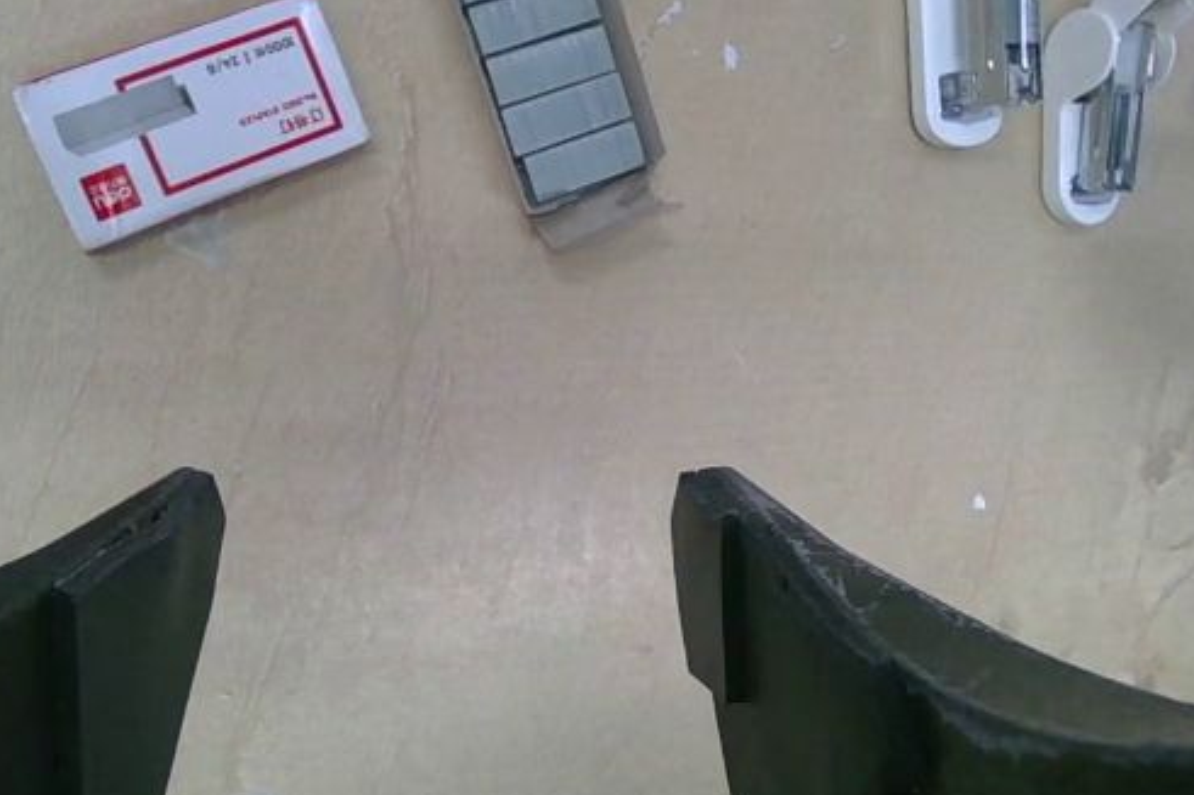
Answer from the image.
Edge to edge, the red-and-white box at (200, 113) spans 1.4 inches.
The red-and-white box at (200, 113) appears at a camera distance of 9.0 inches.
